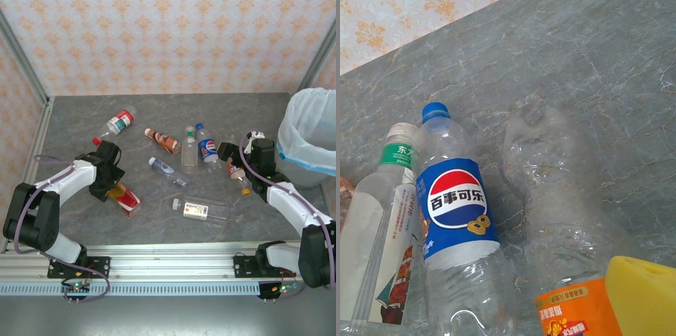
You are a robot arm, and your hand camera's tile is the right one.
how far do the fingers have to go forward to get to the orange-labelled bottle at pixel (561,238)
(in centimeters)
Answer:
About 7.1 centimeters.
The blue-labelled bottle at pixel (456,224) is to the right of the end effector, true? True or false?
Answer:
False.
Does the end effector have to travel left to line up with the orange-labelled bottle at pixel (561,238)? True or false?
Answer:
False.
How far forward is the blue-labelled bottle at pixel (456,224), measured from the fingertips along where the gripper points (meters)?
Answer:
About 0.096 meters.
